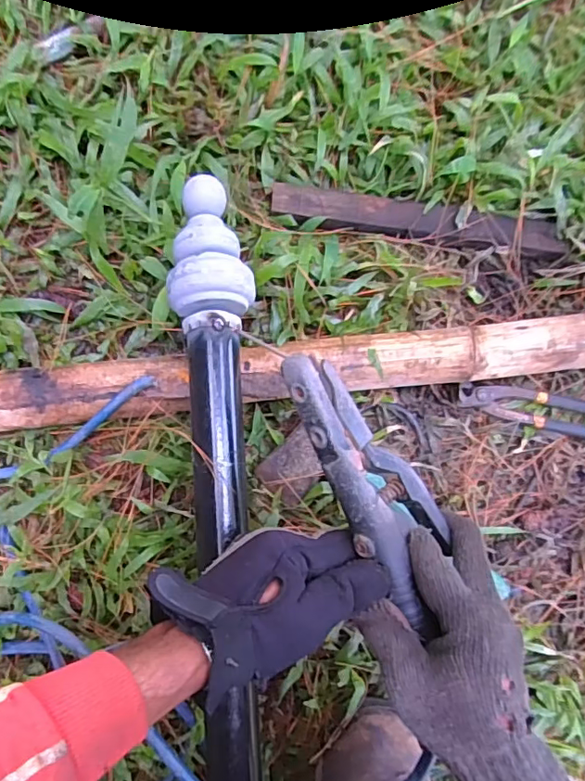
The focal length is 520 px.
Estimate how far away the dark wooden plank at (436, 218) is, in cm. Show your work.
Opposite edges: (269, 199), (563, 242)
True size ≈ 31.3 cm
Size in the image = √((563 - 269)² + (242 - 199)²) = 297 px
Distance = focal length × true size / size in the image = 520 × 31.3 / 297 = 54.8 cm
